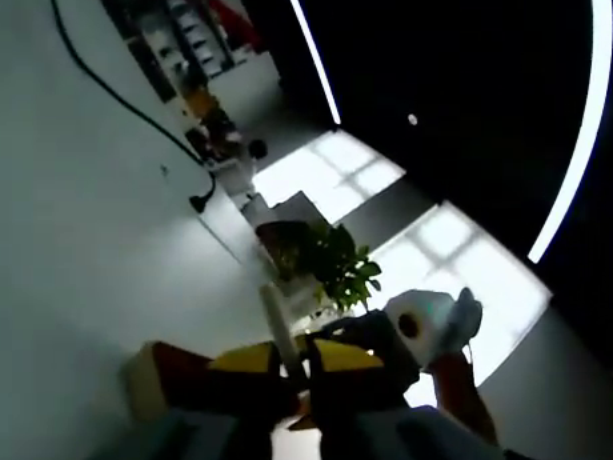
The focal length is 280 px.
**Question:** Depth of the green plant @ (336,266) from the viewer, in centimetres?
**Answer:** ~101.3 cm

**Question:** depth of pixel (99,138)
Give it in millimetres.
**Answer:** ~213 mm

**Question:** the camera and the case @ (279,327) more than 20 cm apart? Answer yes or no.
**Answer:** No

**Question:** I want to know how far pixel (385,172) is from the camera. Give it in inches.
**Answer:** ~138.1 in

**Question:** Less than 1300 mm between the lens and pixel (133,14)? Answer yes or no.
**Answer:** No

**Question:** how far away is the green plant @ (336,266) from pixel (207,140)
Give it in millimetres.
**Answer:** ~2362 mm

